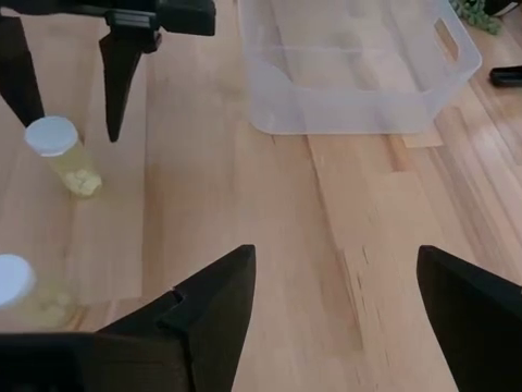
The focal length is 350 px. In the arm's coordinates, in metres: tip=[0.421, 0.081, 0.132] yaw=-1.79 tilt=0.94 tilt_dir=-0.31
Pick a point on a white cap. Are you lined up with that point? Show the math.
White cap: at (1, 279)
Spot straight below the gripper: (295, 347)
Gap right in the picture ≈ -0.148 m
Gap up in the picture ≈ 0.014 m
Picture right, in the arm's axes = (cos(yaw), sin(yaw)) = (cos(-1.79), sin(-1.79)) = (-0.217, -0.976)
Picture up, in the arm's axes = (-sin(yaw), cos(yaw)) = (0.976, -0.217)
Move = gap right × picture right + gap up × picture up = -0.148 × (-0.217, -0.976) + 0.014 × (0.976, -0.217) = (0.046, 0.141) m
New position = tip + move = (0.421, 0.081) + (0.046, 0.141) = (0.467, 0.222) m
Distance to move = √(0.046² + 0.141²) = 0.148 m
Lined up (within 0.02 m)? 0.148 ≥ 0.02, so no
